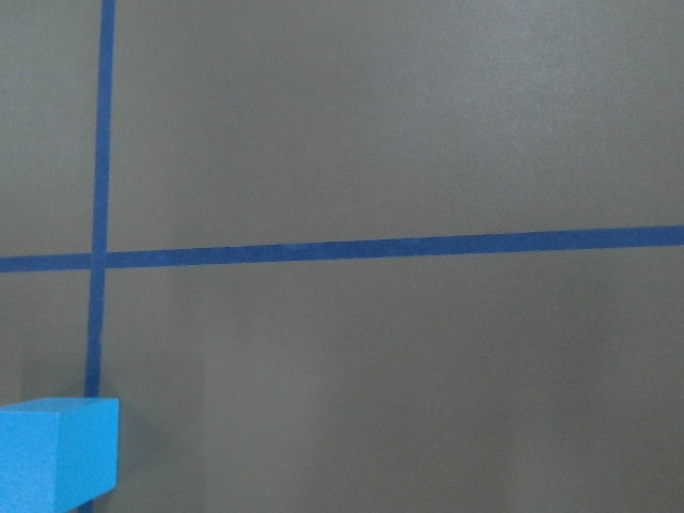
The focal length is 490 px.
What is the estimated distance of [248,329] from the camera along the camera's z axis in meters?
0.282

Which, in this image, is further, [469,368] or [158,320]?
[158,320]

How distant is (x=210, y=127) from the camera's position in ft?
0.991

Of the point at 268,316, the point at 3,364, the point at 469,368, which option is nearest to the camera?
the point at 469,368

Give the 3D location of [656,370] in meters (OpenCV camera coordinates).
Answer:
(0.156, 0.057, 0.243)

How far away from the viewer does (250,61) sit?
30.3cm

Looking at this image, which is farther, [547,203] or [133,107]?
[133,107]

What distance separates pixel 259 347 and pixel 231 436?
51 millimetres

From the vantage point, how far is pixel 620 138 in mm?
259

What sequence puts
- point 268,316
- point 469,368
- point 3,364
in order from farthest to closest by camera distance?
point 3,364 → point 268,316 → point 469,368

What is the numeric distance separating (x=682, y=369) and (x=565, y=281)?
0.068m

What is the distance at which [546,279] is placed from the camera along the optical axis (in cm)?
25.7

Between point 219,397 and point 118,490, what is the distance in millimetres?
81

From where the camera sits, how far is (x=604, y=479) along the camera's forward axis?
0.241 meters

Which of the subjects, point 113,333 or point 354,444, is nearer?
point 354,444

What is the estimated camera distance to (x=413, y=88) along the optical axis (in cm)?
28.3

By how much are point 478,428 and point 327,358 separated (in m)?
0.086

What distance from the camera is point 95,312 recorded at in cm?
30.0

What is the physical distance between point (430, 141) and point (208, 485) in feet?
0.751

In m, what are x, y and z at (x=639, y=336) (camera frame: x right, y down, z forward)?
(0.149, 0.041, 0.246)

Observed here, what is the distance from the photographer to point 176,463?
28.0 cm

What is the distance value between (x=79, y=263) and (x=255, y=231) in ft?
0.380

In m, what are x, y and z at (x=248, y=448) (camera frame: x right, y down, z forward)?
(-0.052, 0.107, 0.273)
